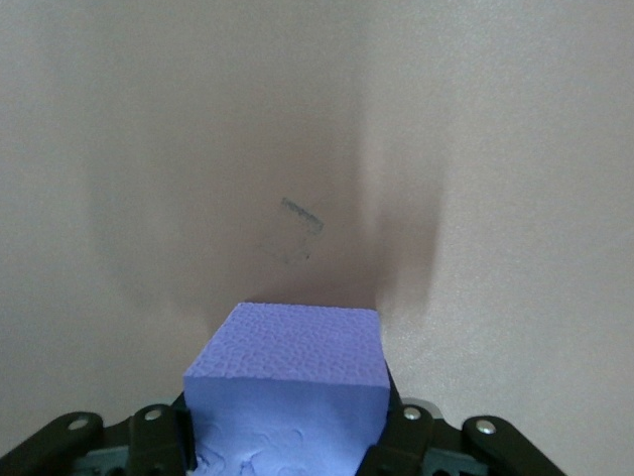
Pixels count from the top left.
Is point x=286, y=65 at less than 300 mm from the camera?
yes
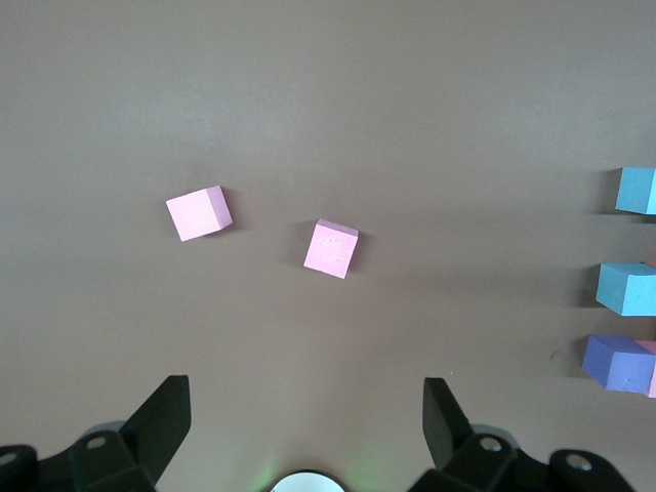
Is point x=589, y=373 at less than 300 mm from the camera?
no
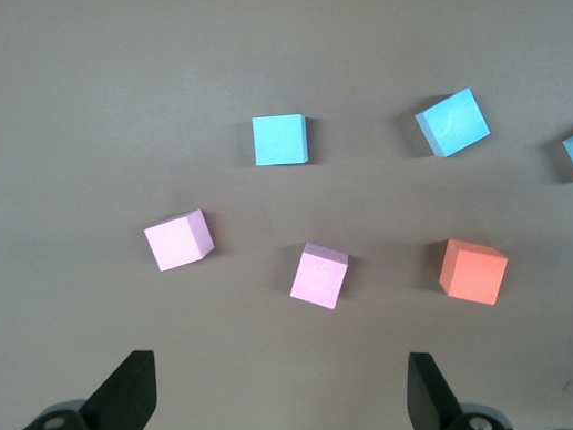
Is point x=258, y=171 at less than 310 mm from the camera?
no
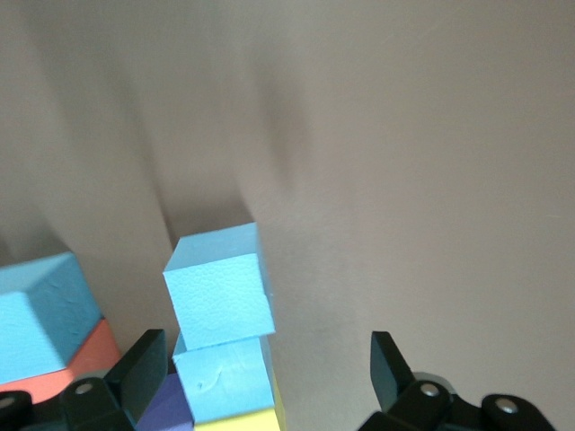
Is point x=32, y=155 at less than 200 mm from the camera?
no
